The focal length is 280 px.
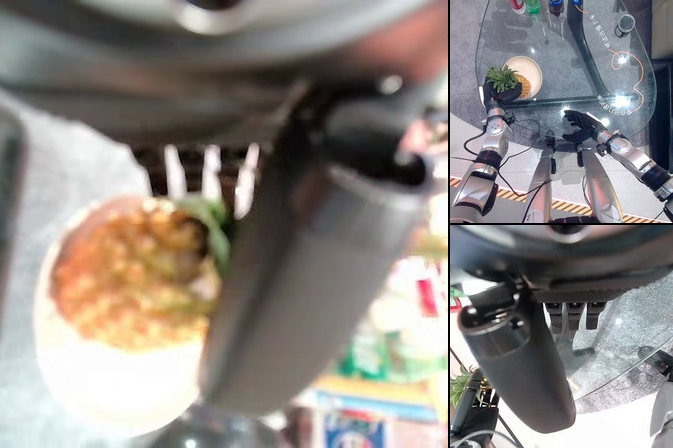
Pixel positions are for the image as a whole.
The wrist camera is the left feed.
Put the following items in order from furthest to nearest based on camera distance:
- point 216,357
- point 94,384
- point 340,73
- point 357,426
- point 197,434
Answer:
point 357,426 → point 197,434 → point 94,384 → point 216,357 → point 340,73

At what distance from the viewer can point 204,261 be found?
131mm

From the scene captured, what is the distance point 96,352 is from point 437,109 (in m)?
0.226

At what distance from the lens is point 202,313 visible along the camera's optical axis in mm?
126

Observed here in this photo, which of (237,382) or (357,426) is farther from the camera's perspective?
(357,426)

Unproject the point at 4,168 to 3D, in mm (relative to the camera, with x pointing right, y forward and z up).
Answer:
(-150, 188, 38)

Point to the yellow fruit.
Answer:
[129, 276]

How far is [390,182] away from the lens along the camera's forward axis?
0.057 metres

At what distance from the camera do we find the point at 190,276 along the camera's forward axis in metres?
0.131

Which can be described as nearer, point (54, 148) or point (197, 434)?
point (54, 148)

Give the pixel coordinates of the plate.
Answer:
[107, 384]

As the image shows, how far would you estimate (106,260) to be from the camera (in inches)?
5.64

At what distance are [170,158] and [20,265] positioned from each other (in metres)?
0.139

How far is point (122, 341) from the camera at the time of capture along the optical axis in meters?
0.141

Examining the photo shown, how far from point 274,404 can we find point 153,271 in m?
0.078

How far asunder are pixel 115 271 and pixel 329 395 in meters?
0.401

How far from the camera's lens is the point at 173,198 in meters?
0.136

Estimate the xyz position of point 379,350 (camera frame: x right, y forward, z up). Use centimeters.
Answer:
(21.0, 38.1, -17.1)

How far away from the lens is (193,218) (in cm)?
13.4
